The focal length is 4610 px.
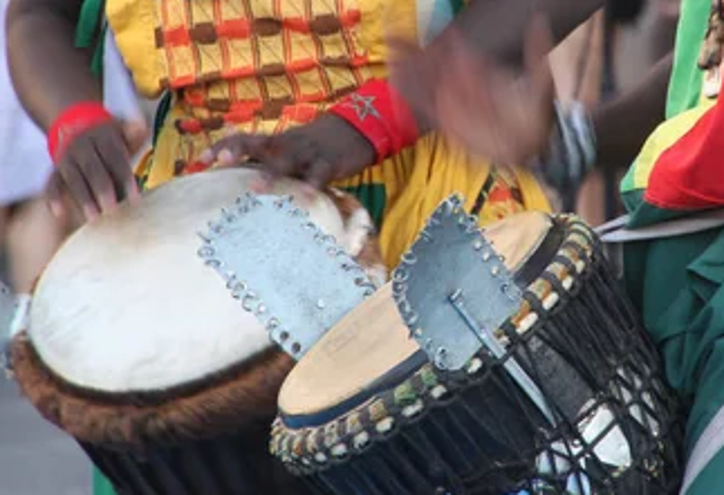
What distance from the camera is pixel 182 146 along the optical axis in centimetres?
602

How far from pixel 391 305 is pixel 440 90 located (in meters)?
0.37

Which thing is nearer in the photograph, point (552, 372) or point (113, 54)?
point (552, 372)

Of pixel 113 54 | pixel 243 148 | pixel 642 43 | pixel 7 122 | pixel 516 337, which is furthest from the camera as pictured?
pixel 642 43

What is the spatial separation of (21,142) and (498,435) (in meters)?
9.30

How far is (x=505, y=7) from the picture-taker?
559 centimetres

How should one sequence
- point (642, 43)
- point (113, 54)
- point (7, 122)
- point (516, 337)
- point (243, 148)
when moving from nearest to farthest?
1. point (516, 337)
2. point (243, 148)
3. point (113, 54)
4. point (7, 122)
5. point (642, 43)

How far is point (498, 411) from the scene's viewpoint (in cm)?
465

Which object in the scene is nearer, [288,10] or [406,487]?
[406,487]

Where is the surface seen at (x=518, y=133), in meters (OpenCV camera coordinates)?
(0.16, -0.12, 4.72)

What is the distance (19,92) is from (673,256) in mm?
1119

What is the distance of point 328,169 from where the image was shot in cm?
544

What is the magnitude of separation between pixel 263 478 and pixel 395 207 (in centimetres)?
61

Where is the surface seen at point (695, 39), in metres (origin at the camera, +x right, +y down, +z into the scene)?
(0.40, -0.25, 5.49)

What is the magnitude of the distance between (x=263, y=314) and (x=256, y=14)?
788 mm

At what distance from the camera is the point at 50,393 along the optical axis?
17.4ft

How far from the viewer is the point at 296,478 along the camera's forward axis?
5.24 m

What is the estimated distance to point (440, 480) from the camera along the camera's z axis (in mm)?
4696

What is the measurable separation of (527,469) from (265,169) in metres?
0.88

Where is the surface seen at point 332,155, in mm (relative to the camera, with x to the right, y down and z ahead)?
(-35, -109, 5470)

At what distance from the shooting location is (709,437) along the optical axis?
16.2 ft

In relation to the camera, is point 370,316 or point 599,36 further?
point 599,36

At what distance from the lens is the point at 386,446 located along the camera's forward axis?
15.3 ft
